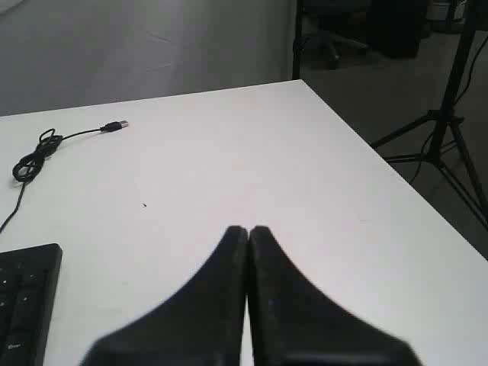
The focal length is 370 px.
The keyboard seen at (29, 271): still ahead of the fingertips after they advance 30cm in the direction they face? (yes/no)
No
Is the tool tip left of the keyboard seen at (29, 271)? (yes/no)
No
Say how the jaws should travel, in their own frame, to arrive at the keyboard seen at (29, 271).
Left 18.0cm, then down 12.0cm, then forward 17.1cm
